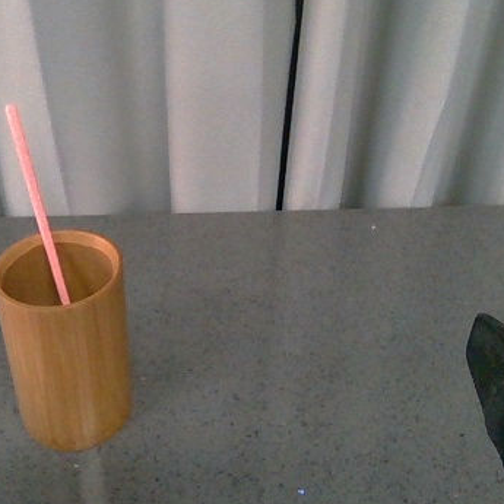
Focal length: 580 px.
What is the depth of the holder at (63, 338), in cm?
36.1
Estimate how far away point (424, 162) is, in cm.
64.6
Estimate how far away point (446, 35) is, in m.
0.566
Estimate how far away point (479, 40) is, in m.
0.585
